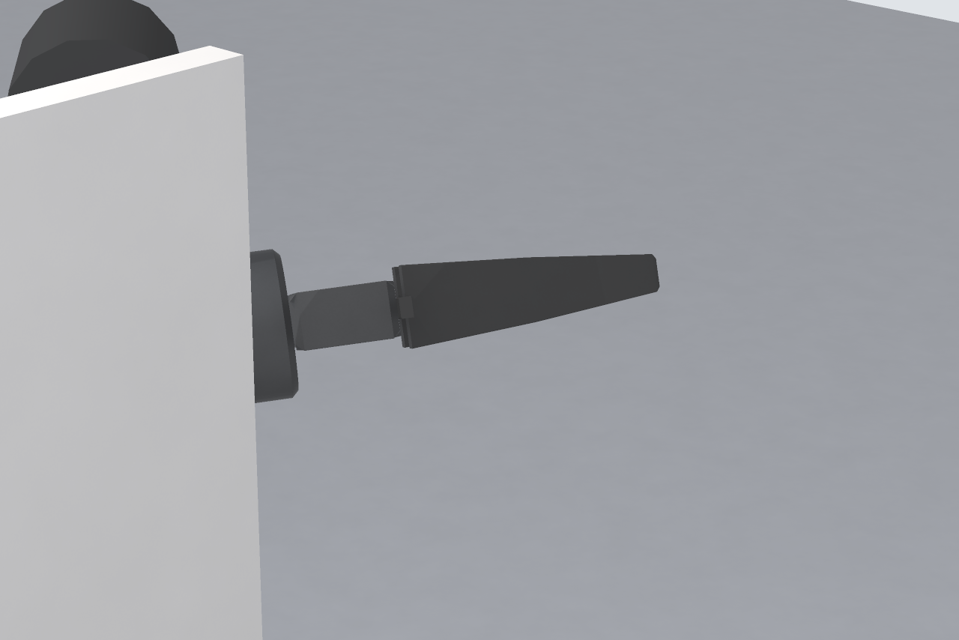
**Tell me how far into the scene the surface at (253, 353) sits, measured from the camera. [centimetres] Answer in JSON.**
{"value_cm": 98.7}

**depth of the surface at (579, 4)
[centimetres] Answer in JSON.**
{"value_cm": 570.4}

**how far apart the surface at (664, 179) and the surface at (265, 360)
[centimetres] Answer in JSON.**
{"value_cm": 347.2}

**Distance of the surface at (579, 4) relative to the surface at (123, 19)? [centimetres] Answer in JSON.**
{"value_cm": 479.9}

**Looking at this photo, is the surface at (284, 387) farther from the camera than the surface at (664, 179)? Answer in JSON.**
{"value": false}

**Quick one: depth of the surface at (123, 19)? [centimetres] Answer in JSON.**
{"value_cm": 96.9}

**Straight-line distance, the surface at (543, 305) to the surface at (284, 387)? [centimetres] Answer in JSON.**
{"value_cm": 12.1}

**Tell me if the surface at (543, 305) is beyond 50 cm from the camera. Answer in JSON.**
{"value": true}

